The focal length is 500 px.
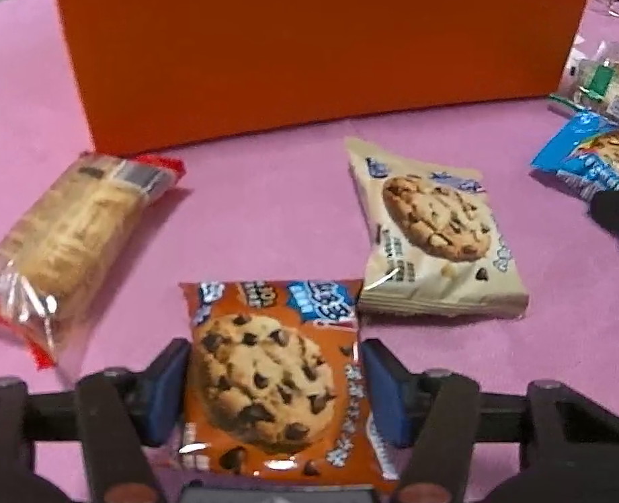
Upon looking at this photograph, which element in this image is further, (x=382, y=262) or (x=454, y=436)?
(x=382, y=262)

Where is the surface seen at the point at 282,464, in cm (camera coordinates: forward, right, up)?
(12.0, -0.6, -5.4)

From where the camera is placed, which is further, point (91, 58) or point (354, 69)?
point (354, 69)

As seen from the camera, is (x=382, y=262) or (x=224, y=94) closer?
(x=382, y=262)

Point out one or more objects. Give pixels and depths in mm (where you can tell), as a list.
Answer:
- cream cookie packet [437, 230]: 184 mm
- brown chocolate-chip cookie packet [265, 381]: 135 mm
- clear cracker pack [70, 247]
- orange box [319, 38]: 216 mm

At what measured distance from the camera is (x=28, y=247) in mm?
165

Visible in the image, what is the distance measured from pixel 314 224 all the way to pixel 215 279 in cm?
4.9

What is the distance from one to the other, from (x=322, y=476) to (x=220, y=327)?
0.177 ft

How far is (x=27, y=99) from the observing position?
27.1 centimetres

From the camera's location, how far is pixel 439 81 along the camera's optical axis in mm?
257

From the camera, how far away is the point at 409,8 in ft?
0.71

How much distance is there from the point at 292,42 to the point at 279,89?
0.084 ft

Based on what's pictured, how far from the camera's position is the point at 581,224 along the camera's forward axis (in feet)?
0.73

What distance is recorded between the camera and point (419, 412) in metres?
0.10

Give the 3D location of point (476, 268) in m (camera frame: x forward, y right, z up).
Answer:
(0.175, 0.061, -0.007)

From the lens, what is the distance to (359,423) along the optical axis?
129mm

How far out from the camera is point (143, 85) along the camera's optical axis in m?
0.21

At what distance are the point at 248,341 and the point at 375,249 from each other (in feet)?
0.20
